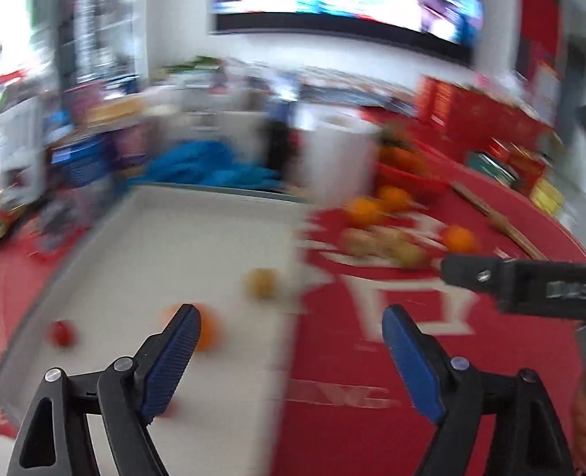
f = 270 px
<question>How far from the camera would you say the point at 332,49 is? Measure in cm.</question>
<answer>I'd say 151.3 cm.</answer>
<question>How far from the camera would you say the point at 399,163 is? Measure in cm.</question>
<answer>I'd say 32.9 cm.</answer>
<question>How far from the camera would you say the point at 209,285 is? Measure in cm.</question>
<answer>I'd say 22.0 cm.</answer>
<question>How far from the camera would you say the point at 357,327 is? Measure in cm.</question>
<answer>I'd say 19.9 cm.</answer>
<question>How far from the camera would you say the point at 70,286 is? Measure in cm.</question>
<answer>I'd say 18.6 cm.</answer>
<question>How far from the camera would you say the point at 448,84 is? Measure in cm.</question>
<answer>I'd say 111.8 cm.</answer>
